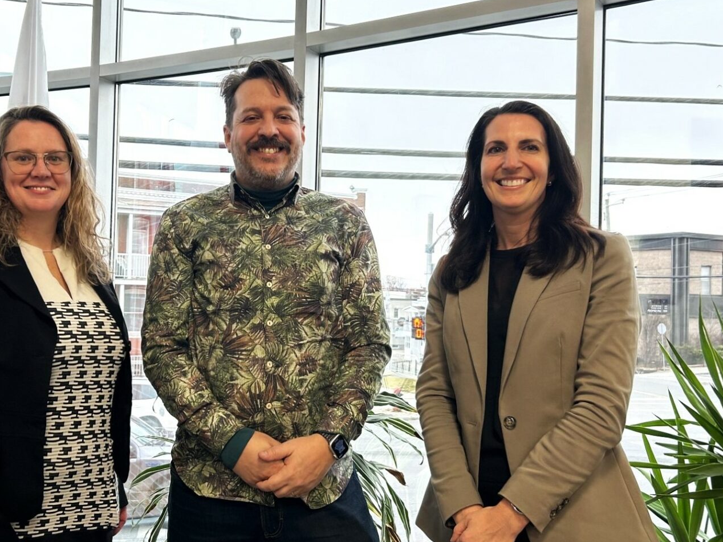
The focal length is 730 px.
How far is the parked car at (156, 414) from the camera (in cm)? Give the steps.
Edges: (133, 385), (170, 440)
Real size ≈ 32.3 cm
Size in the image = √((170 - 133)² + (440 - 385)²) = 66 px
Depth = focal length · real size / size in the image = 730 · 32.3 / 66 = 357.3 cm
